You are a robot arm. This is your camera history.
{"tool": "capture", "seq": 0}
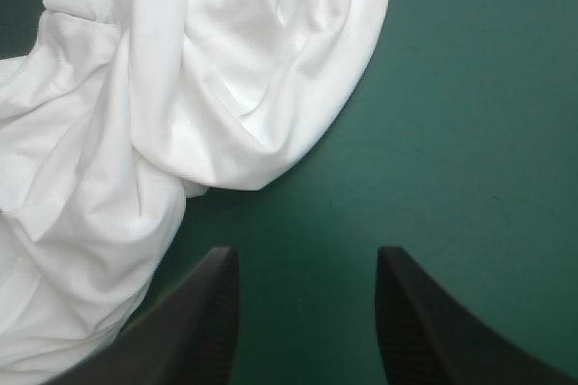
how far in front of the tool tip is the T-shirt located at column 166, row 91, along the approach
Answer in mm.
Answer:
~191 millimeters.
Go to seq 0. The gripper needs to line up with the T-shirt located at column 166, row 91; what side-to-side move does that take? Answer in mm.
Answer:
Left by 86 millimeters.
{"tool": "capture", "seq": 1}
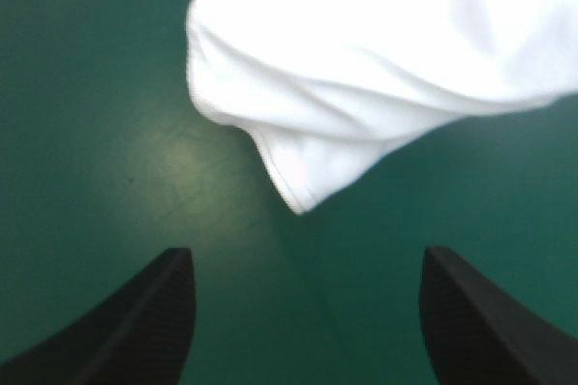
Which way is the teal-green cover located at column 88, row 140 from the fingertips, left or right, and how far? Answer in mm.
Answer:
Left by 86 millimeters.
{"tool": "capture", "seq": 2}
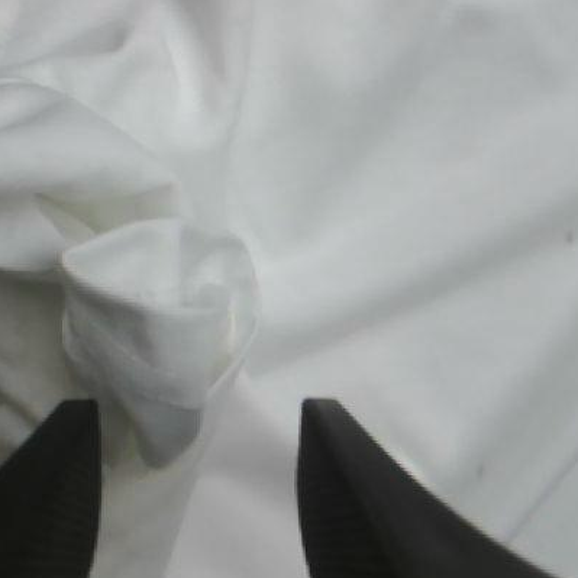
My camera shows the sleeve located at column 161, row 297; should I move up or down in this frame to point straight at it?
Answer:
Up.
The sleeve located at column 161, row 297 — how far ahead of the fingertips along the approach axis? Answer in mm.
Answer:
~17 millimeters.
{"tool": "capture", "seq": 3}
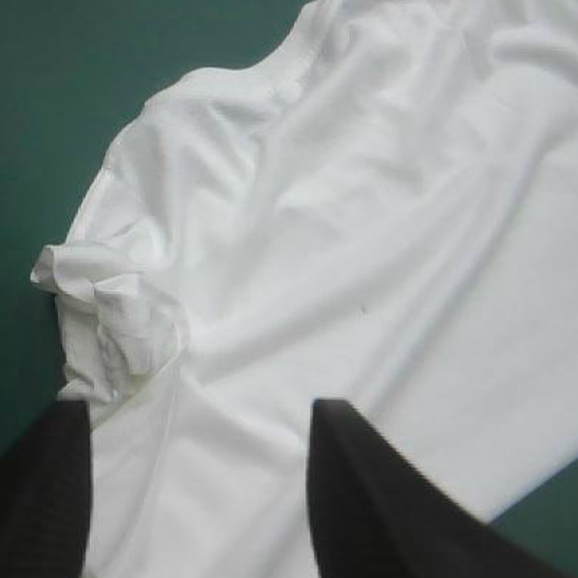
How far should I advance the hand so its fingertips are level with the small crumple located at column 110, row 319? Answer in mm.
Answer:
~217 millimeters.
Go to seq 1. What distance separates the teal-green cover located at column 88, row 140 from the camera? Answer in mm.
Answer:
~189 millimeters.
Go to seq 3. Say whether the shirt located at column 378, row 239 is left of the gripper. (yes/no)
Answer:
No.
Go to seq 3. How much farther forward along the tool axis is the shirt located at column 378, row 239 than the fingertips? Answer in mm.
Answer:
~310 millimeters.
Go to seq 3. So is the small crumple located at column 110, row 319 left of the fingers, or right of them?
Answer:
Left.
